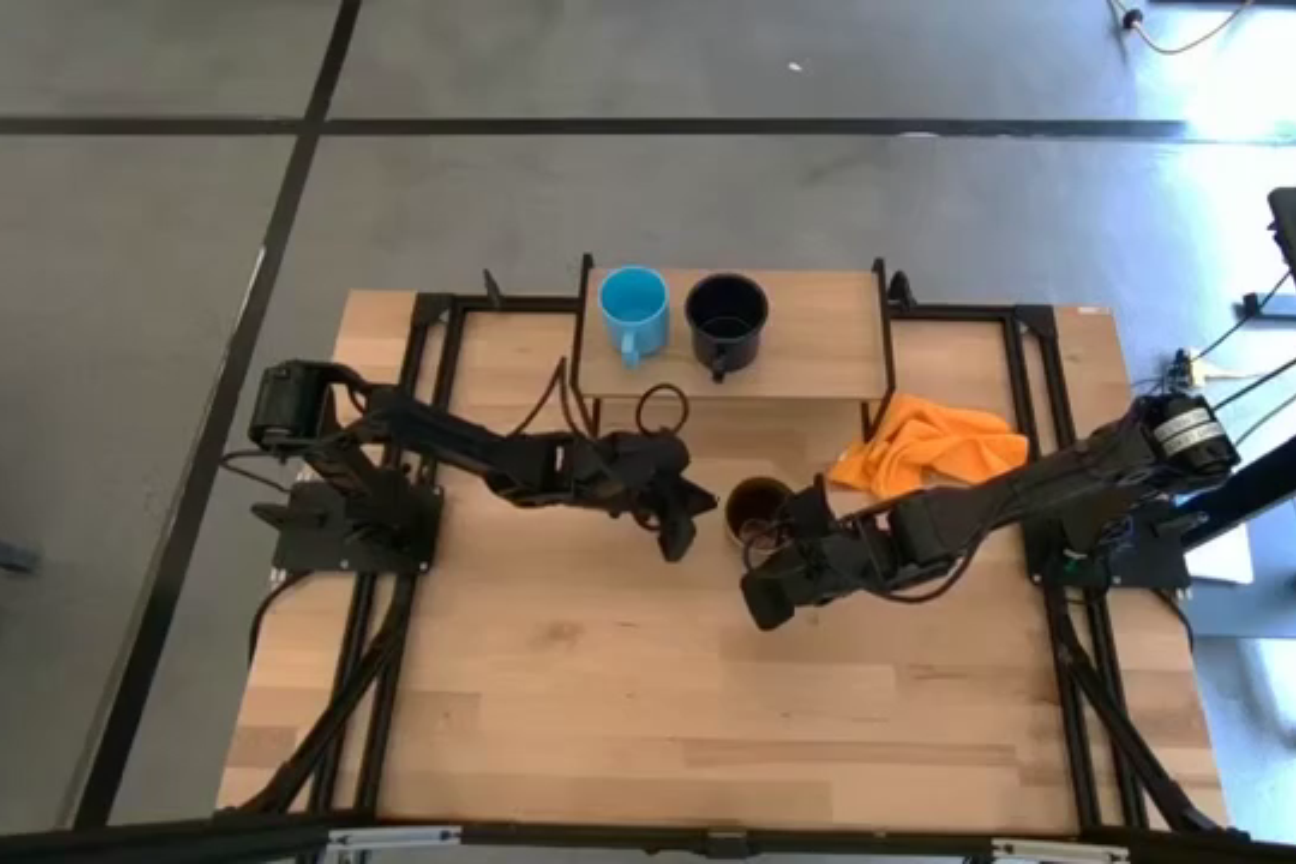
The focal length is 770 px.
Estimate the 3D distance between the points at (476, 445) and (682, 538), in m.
0.25
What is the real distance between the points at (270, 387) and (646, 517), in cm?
42.7
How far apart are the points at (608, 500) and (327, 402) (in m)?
0.31
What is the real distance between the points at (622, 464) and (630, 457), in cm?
1.3
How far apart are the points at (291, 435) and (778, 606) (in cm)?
49.4
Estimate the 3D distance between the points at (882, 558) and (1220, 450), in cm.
30.5
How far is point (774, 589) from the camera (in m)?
0.80
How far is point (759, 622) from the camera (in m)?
0.80
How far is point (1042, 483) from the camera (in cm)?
67.1
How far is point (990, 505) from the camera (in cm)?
68.7
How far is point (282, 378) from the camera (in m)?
0.69
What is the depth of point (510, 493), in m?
0.83
